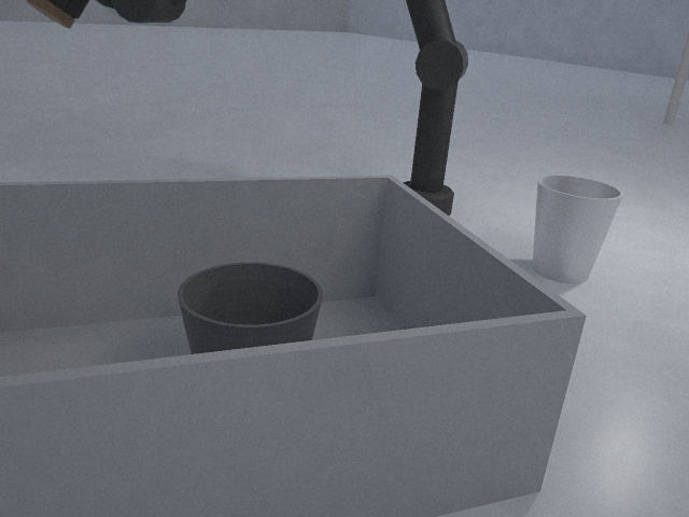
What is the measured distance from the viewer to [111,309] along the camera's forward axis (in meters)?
0.49

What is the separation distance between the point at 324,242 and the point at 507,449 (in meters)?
0.26

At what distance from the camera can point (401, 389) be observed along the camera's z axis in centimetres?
28.8

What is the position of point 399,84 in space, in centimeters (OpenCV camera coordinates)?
(19.2, -59.9, 207.5)

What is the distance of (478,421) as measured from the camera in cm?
31.5

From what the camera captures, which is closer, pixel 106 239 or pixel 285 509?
pixel 285 509

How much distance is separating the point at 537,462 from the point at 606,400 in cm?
13.4

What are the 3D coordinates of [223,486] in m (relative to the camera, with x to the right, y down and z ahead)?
(-0.055, 0.104, 0.277)

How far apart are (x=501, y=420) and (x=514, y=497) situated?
63mm

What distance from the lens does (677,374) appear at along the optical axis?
488 mm

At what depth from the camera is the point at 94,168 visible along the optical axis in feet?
2.94

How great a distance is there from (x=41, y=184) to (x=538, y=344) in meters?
0.36

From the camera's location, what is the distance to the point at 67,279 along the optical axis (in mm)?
471

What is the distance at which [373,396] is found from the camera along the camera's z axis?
0.933 ft

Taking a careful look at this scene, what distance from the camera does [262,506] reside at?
0.29 m

